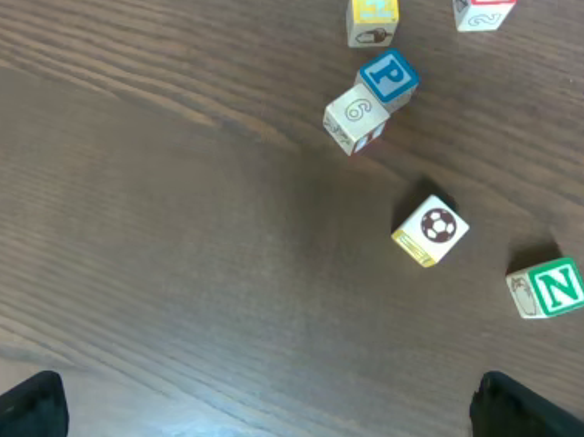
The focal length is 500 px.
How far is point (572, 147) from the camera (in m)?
0.338
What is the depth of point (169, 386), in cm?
31.7
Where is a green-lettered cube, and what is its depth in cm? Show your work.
Location: (547, 287)
Opposite edges: (540, 264), (557, 315)
Size in the image = √((557 − 540)² + (315 − 264)²) = 54 px
Real size ≈ 3.1 cm
Depth = focal length × real size / size in the image = 500 × 3.1 / 54 = 28.7 cm
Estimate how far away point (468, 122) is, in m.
0.345
